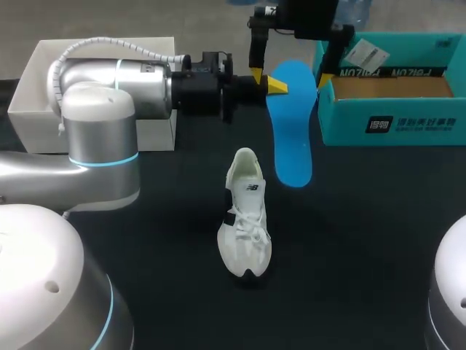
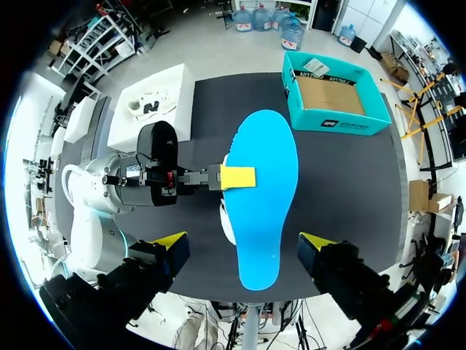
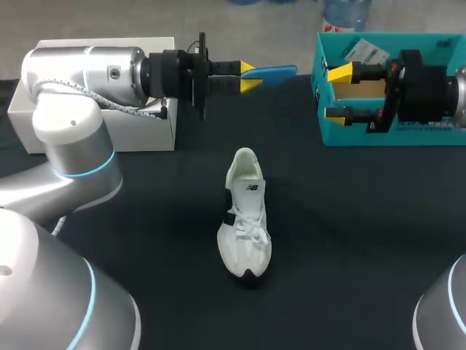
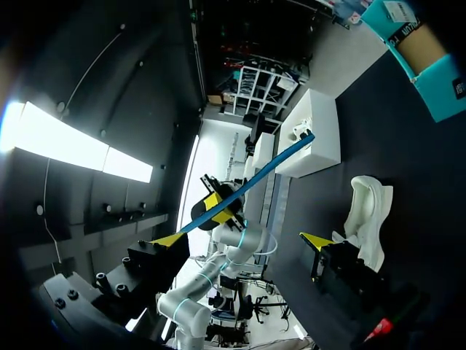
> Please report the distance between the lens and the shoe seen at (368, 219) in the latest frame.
23.1 cm
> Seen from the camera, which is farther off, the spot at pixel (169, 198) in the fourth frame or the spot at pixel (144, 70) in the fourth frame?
The spot at pixel (169, 198) in the fourth frame
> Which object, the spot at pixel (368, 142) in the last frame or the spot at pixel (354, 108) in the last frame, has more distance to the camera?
The spot at pixel (354, 108) in the last frame
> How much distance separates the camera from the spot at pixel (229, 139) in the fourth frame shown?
493.0 cm
